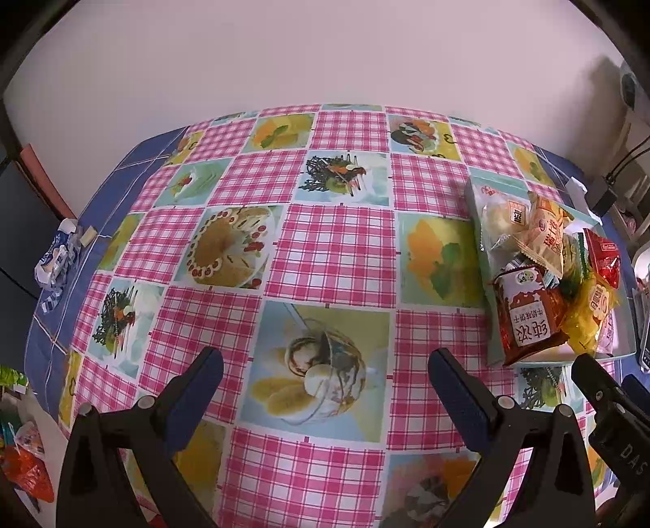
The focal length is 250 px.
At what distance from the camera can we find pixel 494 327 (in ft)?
0.56

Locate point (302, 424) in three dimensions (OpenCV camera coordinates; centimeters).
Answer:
(-1.7, 11.5, 17.3)

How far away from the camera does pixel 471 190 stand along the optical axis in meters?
0.25

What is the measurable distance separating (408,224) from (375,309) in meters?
0.11

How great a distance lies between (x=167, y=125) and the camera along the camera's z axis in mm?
476

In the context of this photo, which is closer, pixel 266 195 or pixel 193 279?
pixel 193 279

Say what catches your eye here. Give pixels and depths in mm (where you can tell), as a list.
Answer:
- crumpled blue-white wrapper [57, 254]
- tray [494, 345]: 170 mm

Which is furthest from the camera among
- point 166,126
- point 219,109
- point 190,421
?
point 166,126

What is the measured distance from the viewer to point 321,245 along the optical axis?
0.845 ft

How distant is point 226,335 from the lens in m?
0.22

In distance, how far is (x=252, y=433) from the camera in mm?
170

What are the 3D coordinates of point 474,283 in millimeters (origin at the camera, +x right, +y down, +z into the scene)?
(153, 5, 221)

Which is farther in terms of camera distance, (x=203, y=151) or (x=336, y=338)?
(x=203, y=151)

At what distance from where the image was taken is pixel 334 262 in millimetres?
246

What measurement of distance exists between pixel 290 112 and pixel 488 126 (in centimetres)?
41.3

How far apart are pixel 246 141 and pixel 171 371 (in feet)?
1.27

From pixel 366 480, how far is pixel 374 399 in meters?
0.07

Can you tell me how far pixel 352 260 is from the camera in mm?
246
